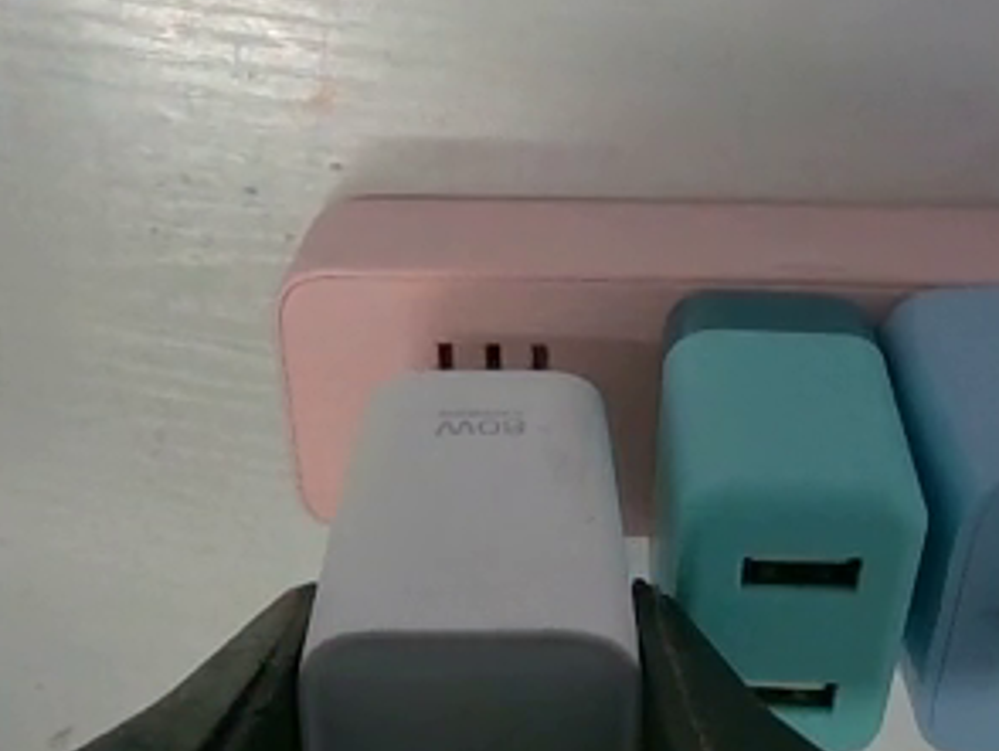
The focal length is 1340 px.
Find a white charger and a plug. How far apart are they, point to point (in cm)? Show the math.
White charger: pixel (474, 684), depth ≈ 11.8 cm
Plug: pixel (790, 497), depth ≈ 14.6 cm
Offset across the image ≈ 3.7 cm
Depth offset = 14.6 - 11.8 = 2.8 cm
Total distance = sqrt(offset across the image^2 + depth offset^2) = sqrt(3.7^2 + 2.8^2) = 4.6 cm
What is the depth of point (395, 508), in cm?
13.6
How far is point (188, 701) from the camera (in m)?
0.107
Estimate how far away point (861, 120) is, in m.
0.189
